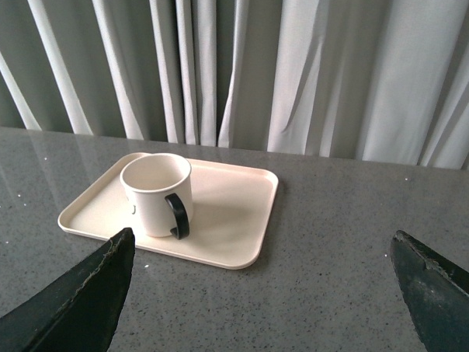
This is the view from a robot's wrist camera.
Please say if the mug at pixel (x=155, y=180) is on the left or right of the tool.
Pretty sure it's left.
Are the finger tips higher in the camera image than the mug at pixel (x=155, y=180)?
No.
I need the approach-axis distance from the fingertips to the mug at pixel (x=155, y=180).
31.9 centimeters more.
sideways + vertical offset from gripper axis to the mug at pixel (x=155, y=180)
Shift 13.3 centimeters left and 17.9 centimeters down.
